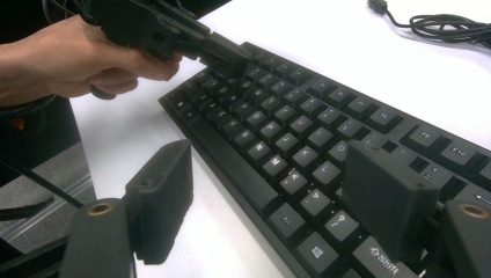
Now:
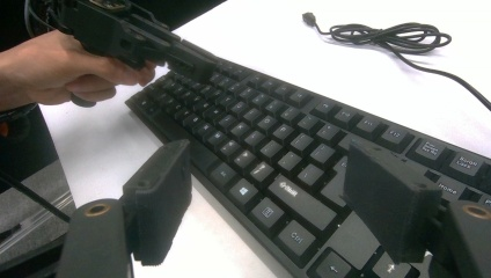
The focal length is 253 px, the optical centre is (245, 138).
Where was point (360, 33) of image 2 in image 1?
[455, 27]
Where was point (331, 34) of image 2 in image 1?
[412, 26]
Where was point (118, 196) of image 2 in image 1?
hidden
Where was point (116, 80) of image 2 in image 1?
[144, 74]
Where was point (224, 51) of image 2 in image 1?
[268, 38]
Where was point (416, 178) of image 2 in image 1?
on the gripper
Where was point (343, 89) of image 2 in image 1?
[433, 105]
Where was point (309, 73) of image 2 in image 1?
[382, 77]
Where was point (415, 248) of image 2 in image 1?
on the gripper
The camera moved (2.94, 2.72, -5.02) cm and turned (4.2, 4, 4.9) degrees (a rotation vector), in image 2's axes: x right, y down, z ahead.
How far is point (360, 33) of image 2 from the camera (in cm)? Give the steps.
Match in image 1: (455, 27)
Lens distortion: small
Corrected for the turn = (455, 27) rotated by (-4.2, -4, -4.9) degrees = (413, 38)
Shift in x = 413 - 360 = 53 px
Pixels from centre = 413 - 245 = 168 px
Depth = (focal length × move right - pixels from centre × move ahead) / shift = (253 × 2.94 - 168 × (-5.02)) / 53 = (743.82 - (-843.36)) / 53 = 1587.18 / 53 = 29.9 cm
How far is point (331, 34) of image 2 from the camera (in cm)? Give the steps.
Match in image 1: (412, 26)
Lens distortion: small
Corrected for the turn = (412, 26) rotated by (-4.2, -4, -4.9) degrees = (375, 39)
Shift in x = 375 - 331 = 44 px
Pixels from centre = 375 - 245 = 130 px
Depth = (focal length × move right - pixels from centre × move ahead) / shift = (253 × 2.94 - 130 × (-5.02)) / 44 = (743.82 - (-652.6)) / 44 = 1396.42 / 44 = 31.7 cm
